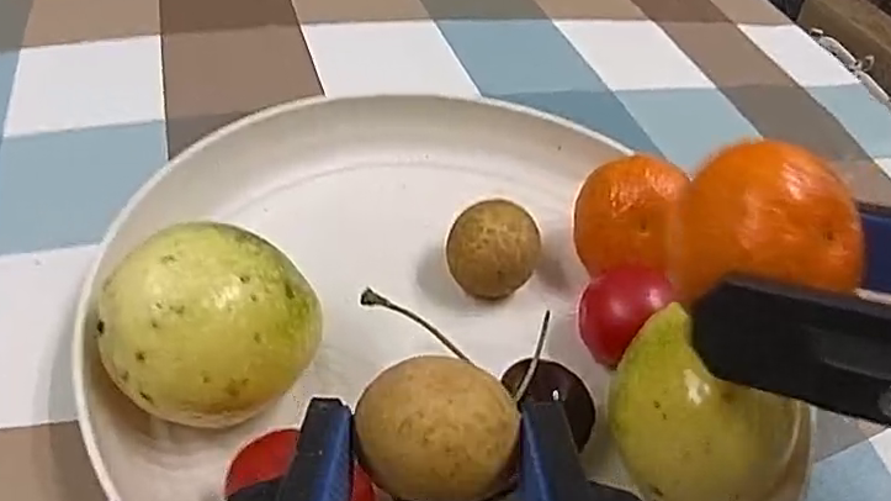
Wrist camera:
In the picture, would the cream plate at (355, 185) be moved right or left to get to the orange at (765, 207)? right
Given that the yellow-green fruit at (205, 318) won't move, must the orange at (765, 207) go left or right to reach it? left
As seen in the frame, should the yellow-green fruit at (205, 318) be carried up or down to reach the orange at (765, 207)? up
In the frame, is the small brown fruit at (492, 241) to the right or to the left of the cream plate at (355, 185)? right
